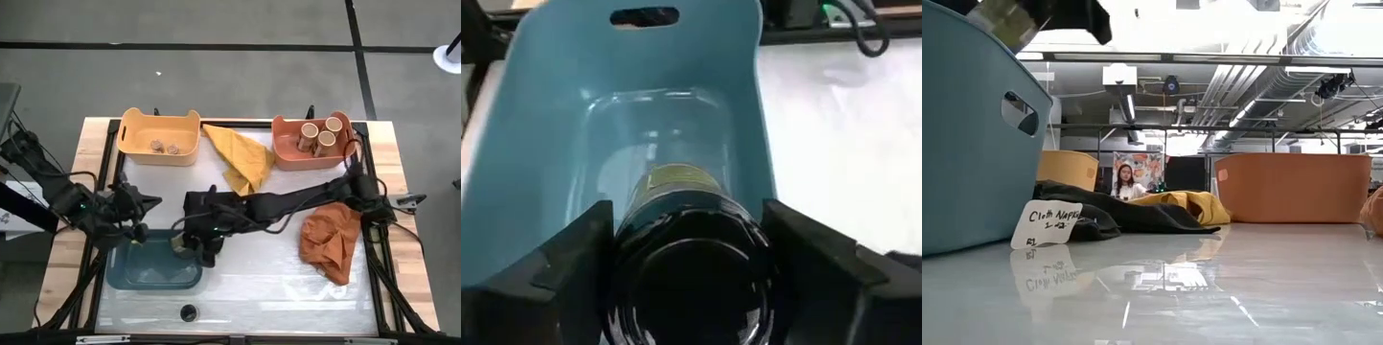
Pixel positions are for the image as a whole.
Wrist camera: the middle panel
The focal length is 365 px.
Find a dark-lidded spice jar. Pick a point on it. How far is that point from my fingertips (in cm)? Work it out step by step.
Where the fingertips would meet: at (690, 215), depth ≈ 10.9 cm
Dark-lidded spice jar: at (685, 270), depth ≈ 7.8 cm
Forward = object depth - fingertip depth = 7.8 - 10.9 = -3.1 cm
Right of the fingertips ≈ -0.4 cm
Down from the fingertips ≈ 0.7 cm
Distance = sqrt(forward^2 + right^2 + down^2) = sqrt((-3.1)^2 + (-0.4)^2 + 0.7^2) = 3.2 cm
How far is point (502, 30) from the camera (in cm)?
43.5
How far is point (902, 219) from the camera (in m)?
0.29
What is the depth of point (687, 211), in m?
0.08
